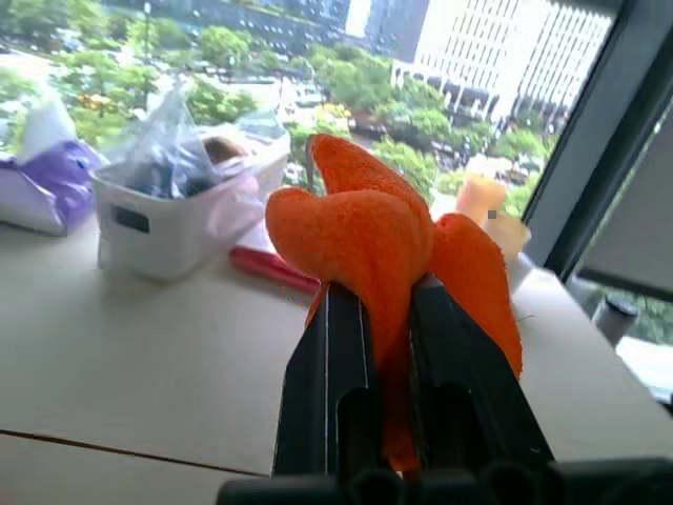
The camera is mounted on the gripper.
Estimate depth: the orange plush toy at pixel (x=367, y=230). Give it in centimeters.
8.0

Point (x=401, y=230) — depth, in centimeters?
8.3

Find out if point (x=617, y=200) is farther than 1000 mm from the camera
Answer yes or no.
no

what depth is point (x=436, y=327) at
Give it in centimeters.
6.9

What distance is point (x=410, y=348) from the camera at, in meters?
0.072

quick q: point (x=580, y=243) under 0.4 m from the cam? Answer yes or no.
no

